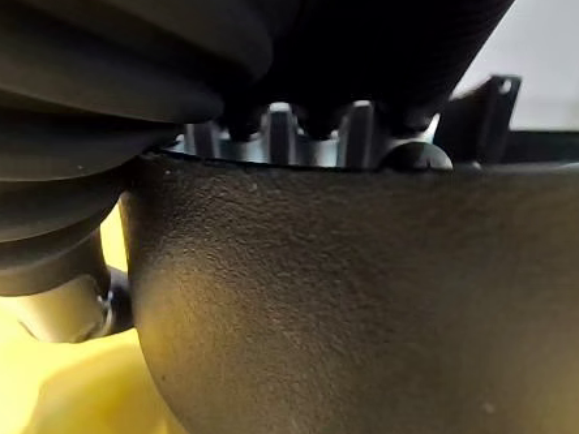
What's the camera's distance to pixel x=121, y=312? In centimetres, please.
Pixel x=121, y=312 sits about 9.3 centimetres away.
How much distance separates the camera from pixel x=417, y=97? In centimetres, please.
Pixel x=417, y=97 sits about 9.9 centimetres away.
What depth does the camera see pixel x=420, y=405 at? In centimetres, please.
Looks like 6.1 centimetres.
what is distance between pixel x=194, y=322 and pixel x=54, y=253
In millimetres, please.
~28 millimetres
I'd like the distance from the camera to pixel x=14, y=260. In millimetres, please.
About 64 millimetres.
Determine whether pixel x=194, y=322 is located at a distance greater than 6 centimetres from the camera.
yes
